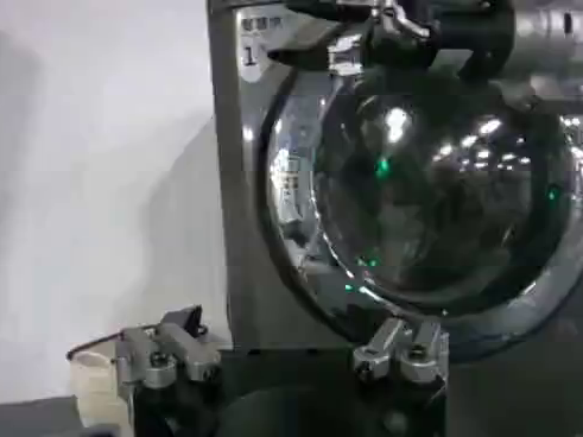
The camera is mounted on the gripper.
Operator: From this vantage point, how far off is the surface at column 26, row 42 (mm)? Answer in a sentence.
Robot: The range from the camera to the surface at column 26, row 42 is 1350 millimeters.
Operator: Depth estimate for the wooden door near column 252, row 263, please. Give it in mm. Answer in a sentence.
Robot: I can't spot any wooden door.
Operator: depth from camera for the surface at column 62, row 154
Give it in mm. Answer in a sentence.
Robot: The scene depth at the surface at column 62, row 154 is 1314 millimeters.
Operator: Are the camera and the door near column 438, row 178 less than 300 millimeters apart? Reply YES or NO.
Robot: NO
